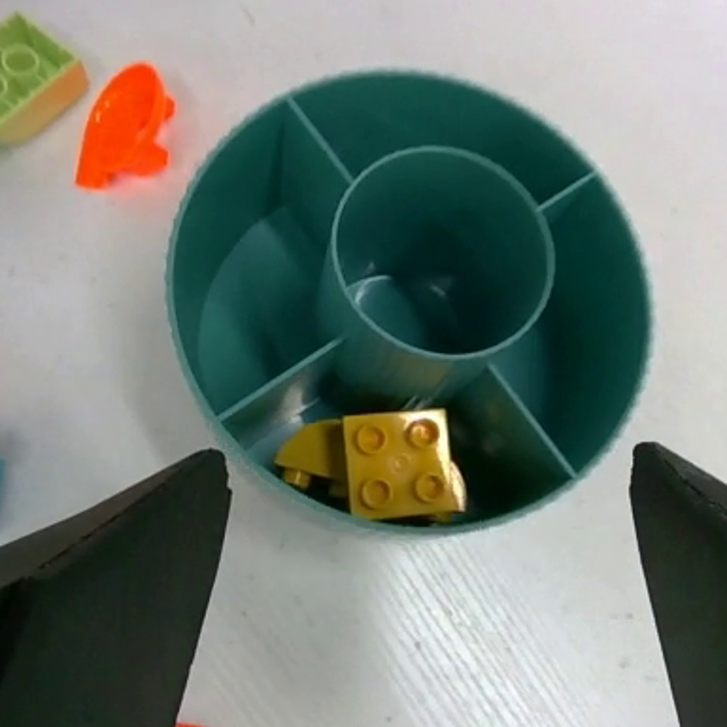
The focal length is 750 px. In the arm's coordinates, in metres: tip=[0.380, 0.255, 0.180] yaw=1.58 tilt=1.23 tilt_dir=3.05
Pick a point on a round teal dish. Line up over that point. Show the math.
Round teal dish: pixel (395, 240)
Going straight down, the gripper lands at: (371, 517)
Gap right in the picture: about 0.008 m
Gap up in the picture: about 0.098 m
Picture right, in the arm's axes = (cos(yaw), sin(yaw)) = (cos(1.58), sin(1.58)) = (-0.009, 1.000)
Picture up, in the arm's axes = (-sin(yaw), cos(yaw)) = (-1.000, -0.009)
Move = gap right * picture right + gap up * picture up = 0.008 * (-0.009, 1.000) + 0.098 * (-1.000, -0.009) = (-0.098, 0.007) m
Target = tip + move = (0.380, 0.255) + (-0.098, 0.007) = (0.282, 0.262) m
Length of the move = sqrt((-0.098)^2 + 0.007^2) = 0.098 m
Already lined up (within 0.02 m)? 0.098 >= 0.02, so no
